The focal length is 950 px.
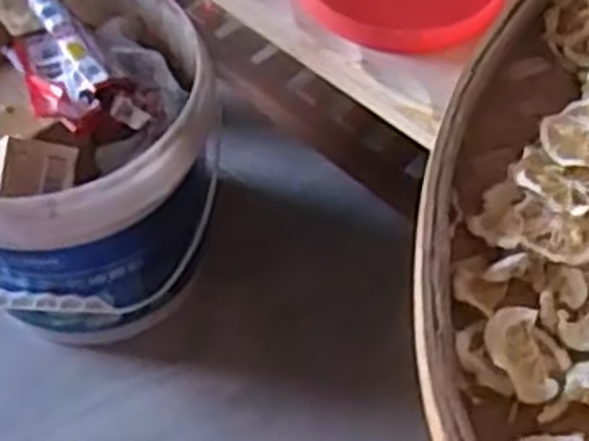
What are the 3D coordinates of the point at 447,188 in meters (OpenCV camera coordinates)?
(0.072, -0.015, 0.442)

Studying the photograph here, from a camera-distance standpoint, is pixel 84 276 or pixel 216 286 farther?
pixel 216 286

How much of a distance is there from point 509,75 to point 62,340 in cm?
62.8

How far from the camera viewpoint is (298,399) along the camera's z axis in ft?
3.09

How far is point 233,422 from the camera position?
36.79 inches

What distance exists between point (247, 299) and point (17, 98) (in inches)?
11.79

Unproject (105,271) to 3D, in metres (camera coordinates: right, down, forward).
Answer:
(-0.168, 0.045, 0.880)

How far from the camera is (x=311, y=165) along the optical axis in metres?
1.11

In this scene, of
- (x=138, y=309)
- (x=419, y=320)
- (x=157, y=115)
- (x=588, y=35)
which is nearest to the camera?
(x=419, y=320)

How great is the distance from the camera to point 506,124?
48.8 cm

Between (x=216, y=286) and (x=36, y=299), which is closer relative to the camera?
(x=36, y=299)

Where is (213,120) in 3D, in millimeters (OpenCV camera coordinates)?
(-71, -89, 849)

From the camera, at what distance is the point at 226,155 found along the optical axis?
112.0cm

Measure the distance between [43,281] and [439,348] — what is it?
574 mm

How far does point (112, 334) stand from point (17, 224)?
0.801ft

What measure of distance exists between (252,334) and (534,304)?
22.66 inches

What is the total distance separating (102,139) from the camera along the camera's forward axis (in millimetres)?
865

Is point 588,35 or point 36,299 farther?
point 36,299

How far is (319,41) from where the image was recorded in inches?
21.42

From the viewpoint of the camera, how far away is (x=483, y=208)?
1.499 feet

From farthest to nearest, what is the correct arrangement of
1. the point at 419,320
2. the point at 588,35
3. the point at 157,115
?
1. the point at 157,115
2. the point at 588,35
3. the point at 419,320

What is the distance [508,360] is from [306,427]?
1.788 feet

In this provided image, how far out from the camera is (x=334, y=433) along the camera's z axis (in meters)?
0.91
